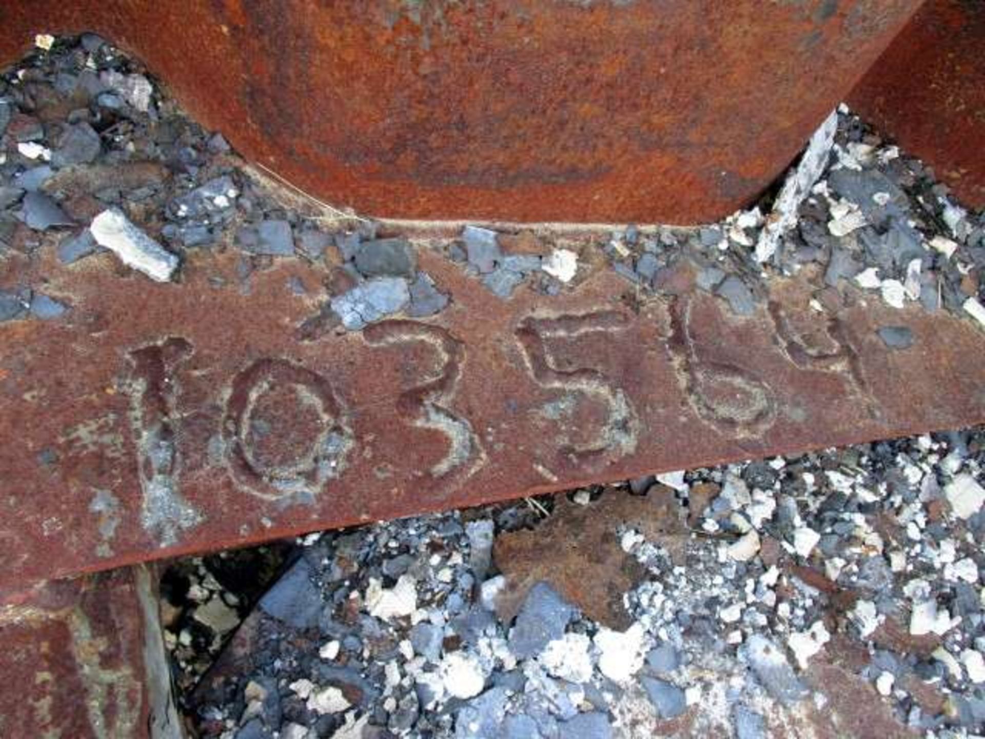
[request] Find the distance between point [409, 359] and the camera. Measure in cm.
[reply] Depth: 34.7 centimetres.
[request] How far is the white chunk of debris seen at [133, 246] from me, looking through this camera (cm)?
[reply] Approximately 33.6 centimetres.
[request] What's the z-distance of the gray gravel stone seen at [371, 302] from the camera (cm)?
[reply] Its depth is about 35.2 centimetres.
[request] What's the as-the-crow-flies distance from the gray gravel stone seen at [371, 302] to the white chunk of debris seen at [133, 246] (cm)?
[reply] Roughly 6.3 centimetres.
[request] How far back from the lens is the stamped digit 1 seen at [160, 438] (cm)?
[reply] Roughly 32.0 centimetres.
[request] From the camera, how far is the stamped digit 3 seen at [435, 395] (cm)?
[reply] Somewhere near 34.5 centimetres.
